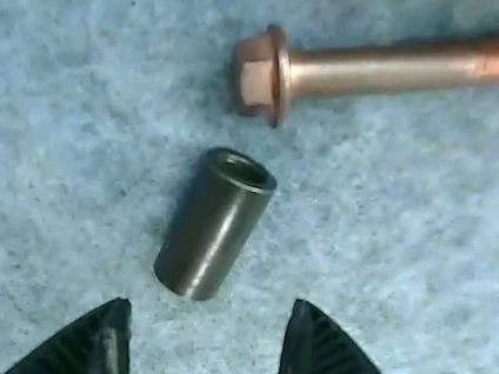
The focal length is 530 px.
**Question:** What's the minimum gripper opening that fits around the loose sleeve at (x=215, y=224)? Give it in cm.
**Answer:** 1.9

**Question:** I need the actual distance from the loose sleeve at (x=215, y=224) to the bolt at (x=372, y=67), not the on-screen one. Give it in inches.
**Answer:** 1.9

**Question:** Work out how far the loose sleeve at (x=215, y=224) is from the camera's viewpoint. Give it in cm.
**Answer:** 12.6

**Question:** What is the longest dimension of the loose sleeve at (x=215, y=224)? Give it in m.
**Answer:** 0.040

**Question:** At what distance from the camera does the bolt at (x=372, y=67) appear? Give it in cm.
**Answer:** 10.6

